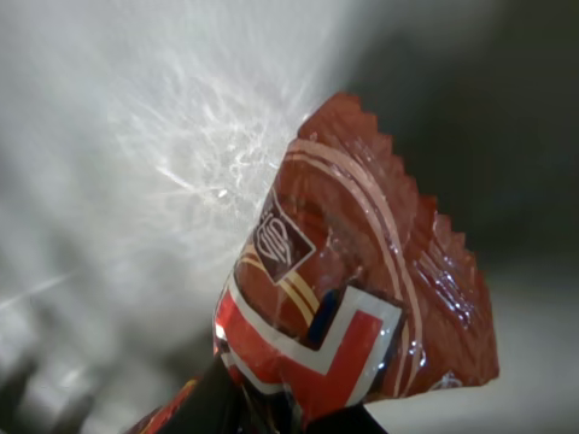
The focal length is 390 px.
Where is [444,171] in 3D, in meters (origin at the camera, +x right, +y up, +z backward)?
(0.035, 0.010, -0.090)

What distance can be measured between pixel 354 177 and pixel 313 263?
0.016 m

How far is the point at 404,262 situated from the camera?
0.068 meters

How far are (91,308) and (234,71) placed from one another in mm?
97

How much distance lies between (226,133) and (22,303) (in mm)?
107

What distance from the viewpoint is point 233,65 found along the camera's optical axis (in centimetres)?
8.8

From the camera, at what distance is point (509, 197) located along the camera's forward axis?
0.297 feet

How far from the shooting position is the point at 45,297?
0.134m

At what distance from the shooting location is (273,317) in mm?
65

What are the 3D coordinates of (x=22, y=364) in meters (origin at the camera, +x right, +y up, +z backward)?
(-0.111, -0.062, -0.155)

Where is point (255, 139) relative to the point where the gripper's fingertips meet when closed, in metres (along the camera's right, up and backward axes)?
(-0.001, 0.053, 0.000)

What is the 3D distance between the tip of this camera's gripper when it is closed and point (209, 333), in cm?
3.8

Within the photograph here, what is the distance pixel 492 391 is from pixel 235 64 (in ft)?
0.374

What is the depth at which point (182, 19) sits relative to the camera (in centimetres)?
8.5

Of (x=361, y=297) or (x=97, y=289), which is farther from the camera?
(x=97, y=289)

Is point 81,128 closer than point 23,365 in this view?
Yes

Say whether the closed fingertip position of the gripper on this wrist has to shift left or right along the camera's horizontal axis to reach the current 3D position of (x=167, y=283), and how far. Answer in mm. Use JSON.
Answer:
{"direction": "left", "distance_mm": 32}

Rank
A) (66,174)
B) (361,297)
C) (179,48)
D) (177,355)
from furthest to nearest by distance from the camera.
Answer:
(177,355) → (66,174) → (179,48) → (361,297)

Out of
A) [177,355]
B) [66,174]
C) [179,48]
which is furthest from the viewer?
[177,355]

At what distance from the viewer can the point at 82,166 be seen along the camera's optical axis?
0.106 m

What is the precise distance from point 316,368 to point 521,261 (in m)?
0.064

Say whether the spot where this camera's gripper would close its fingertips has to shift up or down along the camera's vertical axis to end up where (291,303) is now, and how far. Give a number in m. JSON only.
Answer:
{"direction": "up", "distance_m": 0.020}

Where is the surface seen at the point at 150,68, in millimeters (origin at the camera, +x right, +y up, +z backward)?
(-33, 35, -91)

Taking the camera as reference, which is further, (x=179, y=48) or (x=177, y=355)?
(x=177, y=355)

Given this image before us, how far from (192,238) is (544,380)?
0.106 metres

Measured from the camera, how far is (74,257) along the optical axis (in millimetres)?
122

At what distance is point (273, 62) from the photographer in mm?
86
